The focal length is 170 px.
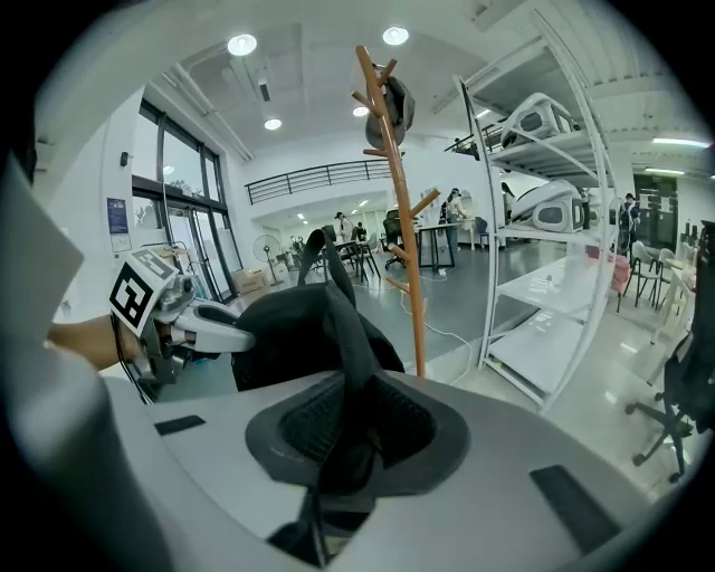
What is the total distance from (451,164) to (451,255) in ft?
10.91

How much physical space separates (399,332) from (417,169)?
588.7 centimetres

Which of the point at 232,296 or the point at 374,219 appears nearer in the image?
the point at 232,296

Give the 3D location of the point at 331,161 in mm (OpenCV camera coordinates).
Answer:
(-1044, -4397, 5069)

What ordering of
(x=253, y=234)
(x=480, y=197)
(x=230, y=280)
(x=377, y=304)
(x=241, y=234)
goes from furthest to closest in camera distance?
1. (x=253, y=234)
2. (x=241, y=234)
3. (x=230, y=280)
4. (x=480, y=197)
5. (x=377, y=304)

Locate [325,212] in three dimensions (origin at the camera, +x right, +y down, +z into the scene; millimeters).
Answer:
(-1256, -2623, 5630)

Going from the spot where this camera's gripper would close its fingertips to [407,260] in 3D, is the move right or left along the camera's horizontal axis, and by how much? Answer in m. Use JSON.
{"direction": "right", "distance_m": 0.132}

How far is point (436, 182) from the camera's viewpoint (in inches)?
173.24

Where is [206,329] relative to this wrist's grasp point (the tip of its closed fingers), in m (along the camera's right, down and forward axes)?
(-0.164, -0.006, 0.037)

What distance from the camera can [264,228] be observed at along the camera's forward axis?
5461 millimetres

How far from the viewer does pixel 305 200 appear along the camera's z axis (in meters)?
5.38

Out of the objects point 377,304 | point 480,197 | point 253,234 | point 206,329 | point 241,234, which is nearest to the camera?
point 206,329

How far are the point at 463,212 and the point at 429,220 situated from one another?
1.44 meters

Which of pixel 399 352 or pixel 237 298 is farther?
pixel 237 298

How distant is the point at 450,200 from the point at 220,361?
5350 mm

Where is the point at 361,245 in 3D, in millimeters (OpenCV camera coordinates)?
(8, -733, 2929)

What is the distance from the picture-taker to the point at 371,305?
2.04 m

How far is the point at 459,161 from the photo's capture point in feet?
11.86

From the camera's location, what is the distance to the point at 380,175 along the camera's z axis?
5495 millimetres

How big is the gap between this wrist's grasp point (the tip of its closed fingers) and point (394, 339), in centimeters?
129.1

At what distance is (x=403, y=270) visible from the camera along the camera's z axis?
10.293 ft

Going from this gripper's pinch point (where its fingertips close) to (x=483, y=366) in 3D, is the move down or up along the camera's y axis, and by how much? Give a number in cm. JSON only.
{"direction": "down", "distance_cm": 58.7}

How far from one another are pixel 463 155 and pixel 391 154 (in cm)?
526.4

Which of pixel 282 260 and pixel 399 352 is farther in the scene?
pixel 282 260

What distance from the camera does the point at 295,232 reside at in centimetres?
567.8

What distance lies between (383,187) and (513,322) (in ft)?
19.74

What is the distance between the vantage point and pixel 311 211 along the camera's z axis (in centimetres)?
554.2
